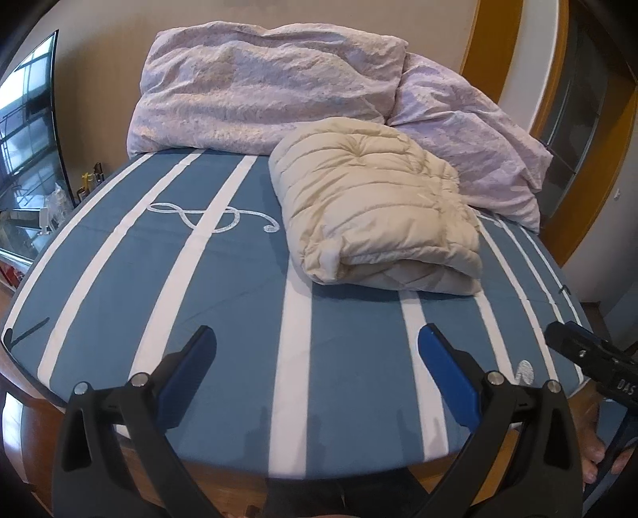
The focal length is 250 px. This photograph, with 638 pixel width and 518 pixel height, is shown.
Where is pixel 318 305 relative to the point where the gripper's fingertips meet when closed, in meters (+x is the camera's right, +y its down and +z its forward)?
(0.001, 0.010, 0.115)

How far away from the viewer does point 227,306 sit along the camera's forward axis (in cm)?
22.3

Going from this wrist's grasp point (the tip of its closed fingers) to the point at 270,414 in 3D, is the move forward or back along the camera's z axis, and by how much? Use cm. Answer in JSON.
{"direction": "forward", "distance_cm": 3.1}

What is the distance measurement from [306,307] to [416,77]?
1.860 ft

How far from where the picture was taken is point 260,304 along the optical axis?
0.233 meters

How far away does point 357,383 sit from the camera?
0.193m

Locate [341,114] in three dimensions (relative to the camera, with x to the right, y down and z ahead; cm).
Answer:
(5.3, -31.9, 46.3)

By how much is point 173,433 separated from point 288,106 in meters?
0.549

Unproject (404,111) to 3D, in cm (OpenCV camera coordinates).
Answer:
(20.2, -34.9, 47.0)

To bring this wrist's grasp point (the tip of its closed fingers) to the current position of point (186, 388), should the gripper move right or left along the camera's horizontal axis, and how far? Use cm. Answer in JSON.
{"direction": "left", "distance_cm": 4.9}

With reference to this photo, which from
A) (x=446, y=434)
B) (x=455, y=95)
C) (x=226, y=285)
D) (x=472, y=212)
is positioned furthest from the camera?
(x=455, y=95)

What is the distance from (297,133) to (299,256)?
214mm

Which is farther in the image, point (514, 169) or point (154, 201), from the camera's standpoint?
point (514, 169)

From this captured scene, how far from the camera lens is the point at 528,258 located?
0.426 metres

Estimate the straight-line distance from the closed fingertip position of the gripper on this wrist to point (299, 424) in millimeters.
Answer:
98

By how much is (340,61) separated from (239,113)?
247mm

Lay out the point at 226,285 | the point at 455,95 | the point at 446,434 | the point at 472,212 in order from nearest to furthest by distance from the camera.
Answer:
1. the point at 446,434
2. the point at 226,285
3. the point at 472,212
4. the point at 455,95

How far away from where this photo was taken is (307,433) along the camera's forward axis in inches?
6.11

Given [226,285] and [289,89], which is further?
[289,89]

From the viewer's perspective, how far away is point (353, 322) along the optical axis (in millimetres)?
238

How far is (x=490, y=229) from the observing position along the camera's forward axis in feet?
1.538

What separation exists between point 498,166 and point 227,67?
680mm

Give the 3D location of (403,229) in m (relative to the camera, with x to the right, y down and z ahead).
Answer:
(0.080, -0.029, 0.218)

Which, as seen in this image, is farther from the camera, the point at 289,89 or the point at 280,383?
the point at 289,89

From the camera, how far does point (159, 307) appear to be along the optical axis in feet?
0.667

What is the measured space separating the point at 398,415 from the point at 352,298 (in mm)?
132

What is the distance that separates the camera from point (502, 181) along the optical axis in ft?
1.540
